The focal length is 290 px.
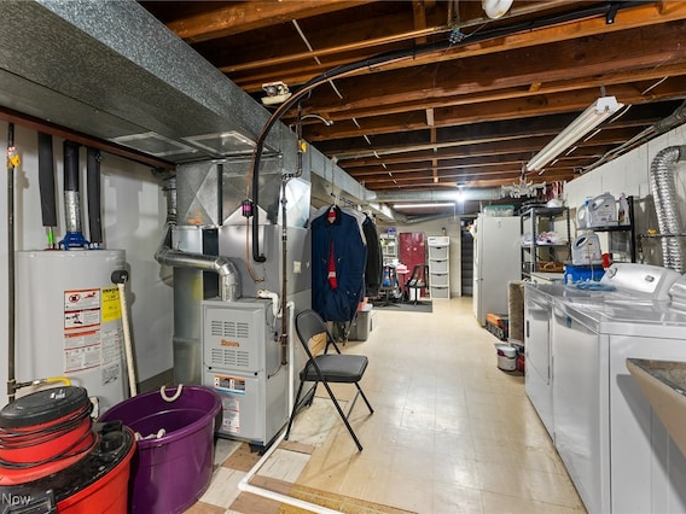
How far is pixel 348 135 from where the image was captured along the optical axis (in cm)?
281

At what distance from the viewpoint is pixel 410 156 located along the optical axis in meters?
3.60

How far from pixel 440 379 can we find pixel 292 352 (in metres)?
1.67

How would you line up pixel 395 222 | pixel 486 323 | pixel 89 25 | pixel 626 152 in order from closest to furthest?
1. pixel 89 25
2. pixel 626 152
3. pixel 486 323
4. pixel 395 222

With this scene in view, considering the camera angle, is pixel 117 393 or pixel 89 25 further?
pixel 117 393

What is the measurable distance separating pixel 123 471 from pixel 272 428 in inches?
37.0

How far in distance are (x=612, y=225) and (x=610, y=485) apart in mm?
2489

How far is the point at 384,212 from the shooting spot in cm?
651

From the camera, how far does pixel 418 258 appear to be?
8529 millimetres

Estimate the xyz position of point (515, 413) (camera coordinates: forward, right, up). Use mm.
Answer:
(2346, 1403, -1271)

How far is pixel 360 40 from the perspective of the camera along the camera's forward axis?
1.57 metres

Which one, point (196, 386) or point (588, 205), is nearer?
point (196, 386)

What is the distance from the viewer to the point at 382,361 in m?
3.53

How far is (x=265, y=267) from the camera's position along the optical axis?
2.24 m

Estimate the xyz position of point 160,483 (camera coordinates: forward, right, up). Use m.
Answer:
(1.47, -0.90, -1.12)

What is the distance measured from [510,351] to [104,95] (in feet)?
12.7

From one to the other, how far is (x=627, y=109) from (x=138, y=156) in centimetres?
408

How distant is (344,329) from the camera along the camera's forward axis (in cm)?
418

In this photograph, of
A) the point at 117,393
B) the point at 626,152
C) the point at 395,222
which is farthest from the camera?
the point at 395,222

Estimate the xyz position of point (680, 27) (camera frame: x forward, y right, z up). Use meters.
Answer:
(1.56, 1.86, 1.27)

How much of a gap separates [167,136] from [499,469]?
9.82ft

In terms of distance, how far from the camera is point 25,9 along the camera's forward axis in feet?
3.10

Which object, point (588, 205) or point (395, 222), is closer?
point (588, 205)
